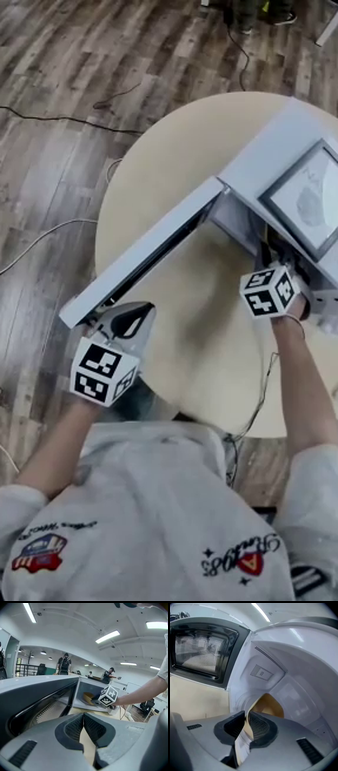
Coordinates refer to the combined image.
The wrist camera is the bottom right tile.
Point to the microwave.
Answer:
[298,665]

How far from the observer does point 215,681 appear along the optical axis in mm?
167

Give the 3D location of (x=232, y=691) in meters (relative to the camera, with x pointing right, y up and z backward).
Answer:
(-0.085, -0.017, -0.185)

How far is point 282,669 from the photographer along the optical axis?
0.795 ft

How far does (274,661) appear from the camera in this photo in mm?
188

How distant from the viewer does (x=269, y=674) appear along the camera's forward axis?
26.7cm

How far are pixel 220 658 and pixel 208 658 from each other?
49mm

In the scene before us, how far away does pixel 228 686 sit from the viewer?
7.92 inches

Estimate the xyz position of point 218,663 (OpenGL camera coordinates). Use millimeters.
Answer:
(-118, 80, -136)

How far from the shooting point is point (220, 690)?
0.198 m

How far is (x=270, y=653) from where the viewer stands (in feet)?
0.476

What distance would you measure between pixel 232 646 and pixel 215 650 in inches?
2.30

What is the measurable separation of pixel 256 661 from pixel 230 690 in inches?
6.02

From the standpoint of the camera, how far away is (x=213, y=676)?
0.157 metres

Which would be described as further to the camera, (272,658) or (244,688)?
(244,688)

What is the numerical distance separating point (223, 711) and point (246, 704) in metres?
0.090

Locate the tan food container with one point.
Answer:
[269, 704]

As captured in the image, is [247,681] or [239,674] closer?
[239,674]
